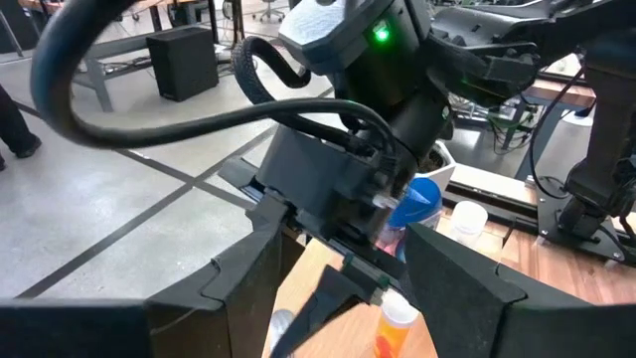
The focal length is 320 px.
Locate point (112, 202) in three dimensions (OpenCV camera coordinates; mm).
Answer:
(-1245, 123, 1917)

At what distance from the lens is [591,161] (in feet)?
1.64

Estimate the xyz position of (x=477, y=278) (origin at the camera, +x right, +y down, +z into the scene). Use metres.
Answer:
(0.033, 0.020, 0.067)

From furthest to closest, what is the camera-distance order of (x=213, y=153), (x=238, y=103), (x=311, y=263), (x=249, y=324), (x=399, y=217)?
(x=238, y=103) > (x=213, y=153) > (x=311, y=263) > (x=399, y=217) > (x=249, y=324)

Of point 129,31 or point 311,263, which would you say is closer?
point 311,263

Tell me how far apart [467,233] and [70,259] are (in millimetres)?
1873

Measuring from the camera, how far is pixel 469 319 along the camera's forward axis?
0.07 metres

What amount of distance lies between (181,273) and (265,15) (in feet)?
19.62

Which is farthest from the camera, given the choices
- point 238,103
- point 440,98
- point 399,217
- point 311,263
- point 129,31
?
point 129,31

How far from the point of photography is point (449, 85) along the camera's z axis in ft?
0.63

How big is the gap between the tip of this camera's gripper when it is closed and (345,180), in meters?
0.06

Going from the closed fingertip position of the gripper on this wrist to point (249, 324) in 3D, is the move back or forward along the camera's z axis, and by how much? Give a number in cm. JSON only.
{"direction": "back", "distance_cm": 3.8}

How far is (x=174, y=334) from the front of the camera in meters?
0.04

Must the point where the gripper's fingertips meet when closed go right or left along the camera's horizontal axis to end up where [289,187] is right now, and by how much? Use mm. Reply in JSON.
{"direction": "left", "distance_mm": 27}

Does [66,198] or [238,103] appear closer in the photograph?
[66,198]

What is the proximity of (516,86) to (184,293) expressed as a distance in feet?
0.67

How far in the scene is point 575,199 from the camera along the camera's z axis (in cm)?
55.6

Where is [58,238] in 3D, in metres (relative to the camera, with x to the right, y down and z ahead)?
(-1.370, 0.294, 1.664)

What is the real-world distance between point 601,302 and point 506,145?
2273mm

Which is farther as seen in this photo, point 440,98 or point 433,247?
point 440,98

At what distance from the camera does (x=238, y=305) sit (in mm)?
63

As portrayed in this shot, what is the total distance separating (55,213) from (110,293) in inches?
30.69

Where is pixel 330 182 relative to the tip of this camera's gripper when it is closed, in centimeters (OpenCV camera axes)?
(-0.5, -1.9, 5.5)

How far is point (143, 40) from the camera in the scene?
3.38 m

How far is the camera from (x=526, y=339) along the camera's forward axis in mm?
53

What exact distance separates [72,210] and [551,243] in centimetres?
224.9

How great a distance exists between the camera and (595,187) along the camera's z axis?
514mm
